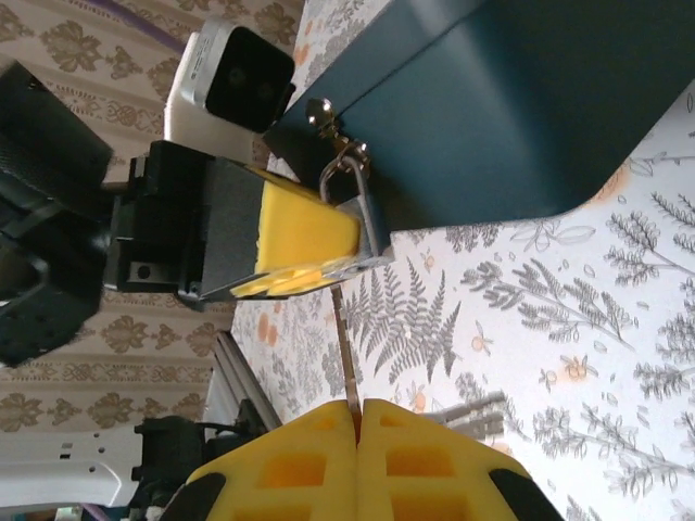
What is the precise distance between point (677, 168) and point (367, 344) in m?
0.250

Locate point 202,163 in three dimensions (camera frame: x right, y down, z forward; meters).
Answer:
(-0.067, -0.044, 0.190)

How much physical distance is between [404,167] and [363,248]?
1.32 inches

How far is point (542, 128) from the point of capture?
0.115m

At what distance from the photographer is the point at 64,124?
0.690ft

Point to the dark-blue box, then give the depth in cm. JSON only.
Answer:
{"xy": [521, 98], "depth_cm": 11.2}

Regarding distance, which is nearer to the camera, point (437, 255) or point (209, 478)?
point (209, 478)

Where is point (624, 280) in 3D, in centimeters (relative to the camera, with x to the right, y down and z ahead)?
(12.6, 0.9, 19.4)

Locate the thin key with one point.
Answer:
(345, 342)

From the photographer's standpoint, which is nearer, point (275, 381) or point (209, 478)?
point (209, 478)

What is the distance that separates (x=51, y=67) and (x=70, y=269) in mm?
511

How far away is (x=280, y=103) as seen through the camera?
0.218 meters

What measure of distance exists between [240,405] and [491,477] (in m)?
0.594

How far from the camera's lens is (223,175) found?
0.175m

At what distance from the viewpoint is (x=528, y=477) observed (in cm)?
6.1

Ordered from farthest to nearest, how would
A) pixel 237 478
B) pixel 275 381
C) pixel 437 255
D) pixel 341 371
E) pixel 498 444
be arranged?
pixel 275 381 > pixel 341 371 > pixel 437 255 > pixel 498 444 > pixel 237 478

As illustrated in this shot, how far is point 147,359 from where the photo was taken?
742mm

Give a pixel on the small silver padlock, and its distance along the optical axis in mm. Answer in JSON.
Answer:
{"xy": [367, 228], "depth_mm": 161}

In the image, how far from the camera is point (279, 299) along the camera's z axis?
21.8cm

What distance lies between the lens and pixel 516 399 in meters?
0.233
